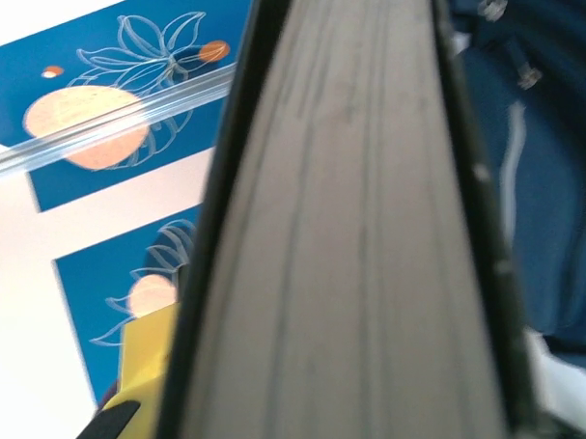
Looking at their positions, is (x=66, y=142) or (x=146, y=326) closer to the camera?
(x=146, y=326)

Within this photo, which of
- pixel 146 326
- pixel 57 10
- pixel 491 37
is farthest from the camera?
pixel 57 10

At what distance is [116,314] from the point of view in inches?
29.60

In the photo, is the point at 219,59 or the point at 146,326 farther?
the point at 219,59

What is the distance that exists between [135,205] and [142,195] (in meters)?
0.026

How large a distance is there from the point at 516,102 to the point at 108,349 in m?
0.784

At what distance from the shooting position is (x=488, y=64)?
0.252m

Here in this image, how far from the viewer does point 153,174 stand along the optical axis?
2.646ft

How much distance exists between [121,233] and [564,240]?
75.9 cm

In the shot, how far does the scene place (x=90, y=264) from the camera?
774mm

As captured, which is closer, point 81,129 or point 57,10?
point 57,10

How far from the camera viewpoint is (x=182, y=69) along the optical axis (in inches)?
29.56

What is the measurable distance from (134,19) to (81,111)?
0.262 metres

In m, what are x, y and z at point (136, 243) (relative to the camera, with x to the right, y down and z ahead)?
(-0.322, 0.050, 0.779)

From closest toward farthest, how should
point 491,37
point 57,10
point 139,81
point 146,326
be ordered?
1. point 146,326
2. point 491,37
3. point 57,10
4. point 139,81

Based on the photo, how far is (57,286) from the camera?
0.775m

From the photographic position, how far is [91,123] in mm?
794

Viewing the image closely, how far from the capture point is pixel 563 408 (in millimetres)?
445

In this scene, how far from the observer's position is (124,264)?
0.771 m

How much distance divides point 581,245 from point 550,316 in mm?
85

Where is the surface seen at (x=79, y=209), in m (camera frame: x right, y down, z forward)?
(-0.452, -0.020, 0.800)

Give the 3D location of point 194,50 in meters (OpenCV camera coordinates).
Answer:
(-0.184, -0.316, 0.710)

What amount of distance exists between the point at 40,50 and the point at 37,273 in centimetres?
44.9
